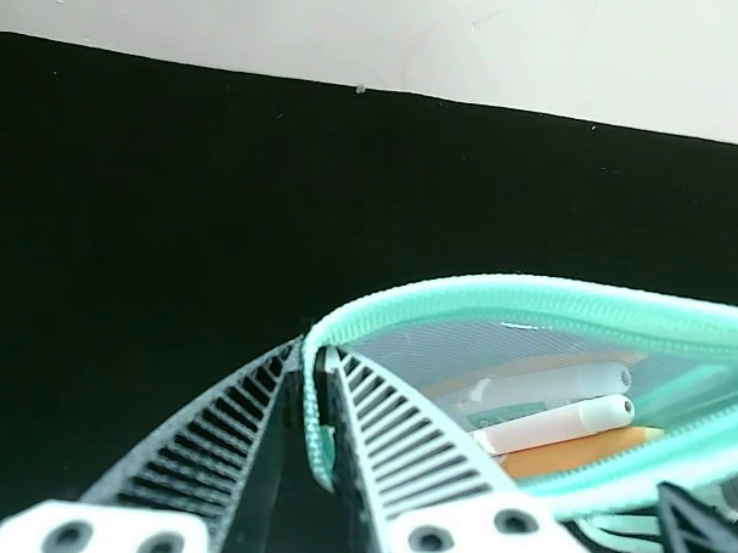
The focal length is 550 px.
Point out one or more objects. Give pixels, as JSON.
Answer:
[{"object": "white pen", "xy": [556, 411]}]

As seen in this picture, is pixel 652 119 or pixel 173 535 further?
pixel 652 119

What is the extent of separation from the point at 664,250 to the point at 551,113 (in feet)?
0.364

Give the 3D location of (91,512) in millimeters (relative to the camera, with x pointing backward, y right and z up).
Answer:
(-76, -39, -33)

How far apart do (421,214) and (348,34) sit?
13.8 centimetres

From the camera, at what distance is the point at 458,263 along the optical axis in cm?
33.2

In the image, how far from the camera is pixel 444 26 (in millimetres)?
373

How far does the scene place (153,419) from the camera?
30.3 centimetres

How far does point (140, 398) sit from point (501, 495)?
0.882 feet

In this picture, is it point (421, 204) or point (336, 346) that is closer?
point (336, 346)

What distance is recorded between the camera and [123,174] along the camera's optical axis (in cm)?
34.4

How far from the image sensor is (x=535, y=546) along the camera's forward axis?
74 mm

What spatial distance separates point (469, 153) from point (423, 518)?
11.79 inches

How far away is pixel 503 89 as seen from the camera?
362 millimetres

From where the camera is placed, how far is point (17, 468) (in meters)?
0.294

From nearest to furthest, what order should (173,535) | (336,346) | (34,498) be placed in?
(173,535) < (336,346) < (34,498)

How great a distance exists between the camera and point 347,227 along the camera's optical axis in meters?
0.335

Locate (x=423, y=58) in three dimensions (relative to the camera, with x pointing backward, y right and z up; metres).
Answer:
(-0.368, 0.036, 0.145)
